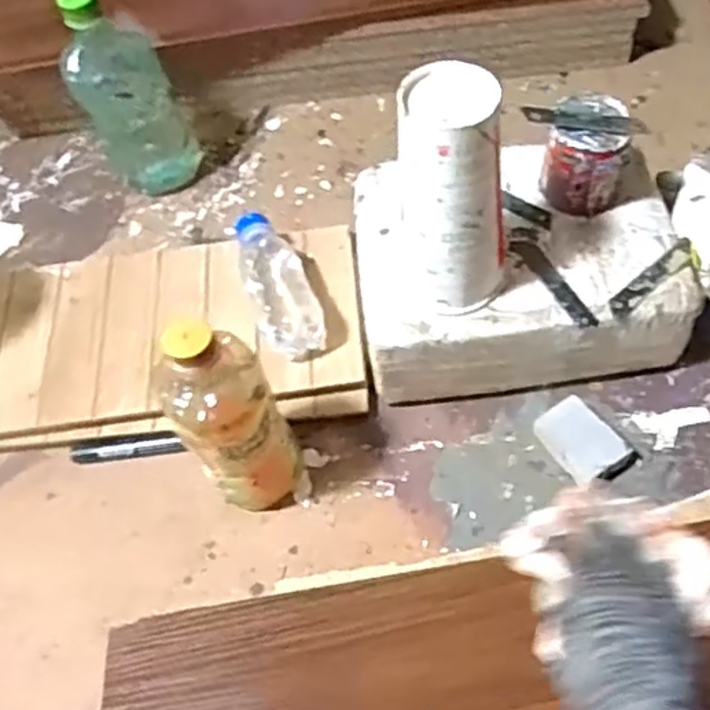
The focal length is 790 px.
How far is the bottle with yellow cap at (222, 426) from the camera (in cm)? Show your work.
Edges: (179, 319), (268, 509)
Real size ≈ 14.7 cm
Apparent size = sqrt((268 - 179)^2 + (509 - 319)^2) = 210 px
Distance = focal length * real size / apparent size = 790 * 14.7 / 210 = 55.3 cm
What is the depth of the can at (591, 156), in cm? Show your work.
Edges: (600, 94), (571, 215)
Real size ≈ 10.0 cm
Apparent size = sqrt((600 - 571)^2 + (215 - 94)^2) = 124 px
Distance = focal length * real size / apparent size = 790 * 10.0 / 124 = 63.7 cm
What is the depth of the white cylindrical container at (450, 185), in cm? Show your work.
Edges: (449, 59), (452, 313)
Real size ≈ 17.5 cm
Apparent size = sqrt((452 - 449)^2 + (313 - 59)^2) = 254 px
Distance = focal length * real size / apparent size = 790 * 17.5 / 254 = 54.4 cm
